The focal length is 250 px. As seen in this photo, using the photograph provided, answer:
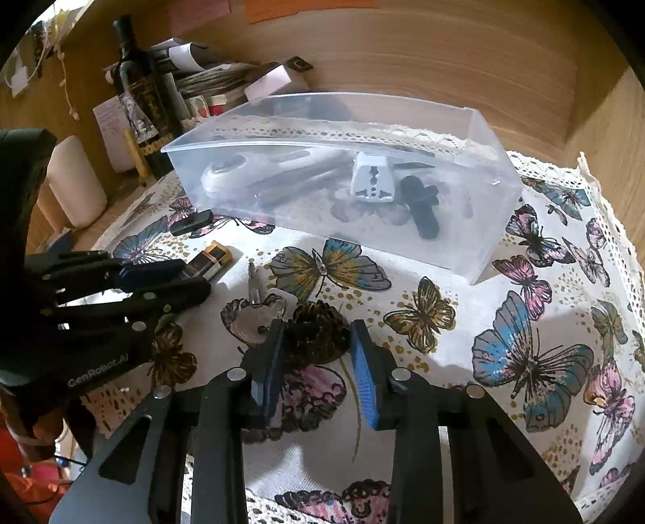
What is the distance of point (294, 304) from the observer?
5.71 inches

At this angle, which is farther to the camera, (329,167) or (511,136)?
(511,136)

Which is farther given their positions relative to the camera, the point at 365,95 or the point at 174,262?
the point at 365,95

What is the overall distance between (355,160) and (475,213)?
6.8 cm

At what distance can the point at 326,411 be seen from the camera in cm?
10.3

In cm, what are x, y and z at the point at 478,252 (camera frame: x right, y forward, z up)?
(9.4, 12.3, 0.9)

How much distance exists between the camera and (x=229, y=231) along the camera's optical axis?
0.636 ft

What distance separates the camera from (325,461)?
8.6 cm

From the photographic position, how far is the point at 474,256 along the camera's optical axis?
0.127m

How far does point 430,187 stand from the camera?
110mm

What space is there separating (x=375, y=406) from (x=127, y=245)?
263 mm

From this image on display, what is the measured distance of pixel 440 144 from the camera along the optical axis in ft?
0.845

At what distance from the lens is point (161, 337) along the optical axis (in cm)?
13.5

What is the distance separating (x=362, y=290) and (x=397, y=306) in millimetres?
23

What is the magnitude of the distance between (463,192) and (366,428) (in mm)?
121

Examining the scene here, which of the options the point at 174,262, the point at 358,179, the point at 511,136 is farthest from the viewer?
the point at 511,136

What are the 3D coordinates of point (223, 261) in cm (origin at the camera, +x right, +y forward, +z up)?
(-6.5, 16.7, 0.4)

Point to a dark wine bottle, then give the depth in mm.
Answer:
(141, 93), 207 mm

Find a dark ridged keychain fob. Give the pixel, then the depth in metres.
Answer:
(316, 332), 0.111 metres

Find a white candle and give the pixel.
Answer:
[76, 181]
